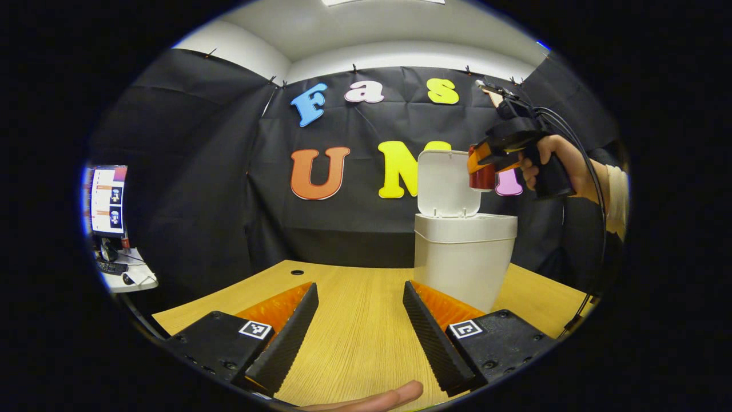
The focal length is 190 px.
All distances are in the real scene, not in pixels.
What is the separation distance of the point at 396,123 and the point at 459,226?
2.344 ft

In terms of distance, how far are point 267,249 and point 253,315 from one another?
2.647 feet

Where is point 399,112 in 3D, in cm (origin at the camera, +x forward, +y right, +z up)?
(76.3, 17.4, 54.8)

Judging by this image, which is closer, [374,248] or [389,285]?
[389,285]

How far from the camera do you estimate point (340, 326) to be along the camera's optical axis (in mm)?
309

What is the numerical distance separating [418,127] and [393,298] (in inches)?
31.31

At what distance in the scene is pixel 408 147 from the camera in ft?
2.46

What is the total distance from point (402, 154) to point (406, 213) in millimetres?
293

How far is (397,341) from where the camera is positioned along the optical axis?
25.4 centimetres

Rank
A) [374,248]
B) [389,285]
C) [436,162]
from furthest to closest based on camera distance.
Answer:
[374,248], [389,285], [436,162]

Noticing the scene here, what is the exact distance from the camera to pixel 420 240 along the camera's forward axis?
346 mm

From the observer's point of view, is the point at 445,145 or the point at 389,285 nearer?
the point at 389,285

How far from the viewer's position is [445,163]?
40.8 centimetres

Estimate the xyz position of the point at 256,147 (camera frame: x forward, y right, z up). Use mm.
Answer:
(795, -570, 384)

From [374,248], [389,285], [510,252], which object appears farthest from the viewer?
[374,248]

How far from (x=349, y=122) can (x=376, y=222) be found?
557 millimetres

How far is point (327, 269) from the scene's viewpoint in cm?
67.8

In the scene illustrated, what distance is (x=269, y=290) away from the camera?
43.7 centimetres

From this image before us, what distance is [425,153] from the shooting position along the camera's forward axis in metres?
0.41

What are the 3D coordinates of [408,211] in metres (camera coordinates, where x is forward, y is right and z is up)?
(0.731, 0.183, -0.002)

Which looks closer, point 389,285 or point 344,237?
point 389,285

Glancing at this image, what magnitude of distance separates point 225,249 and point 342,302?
2.079 ft

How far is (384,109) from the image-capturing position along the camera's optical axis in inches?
30.28
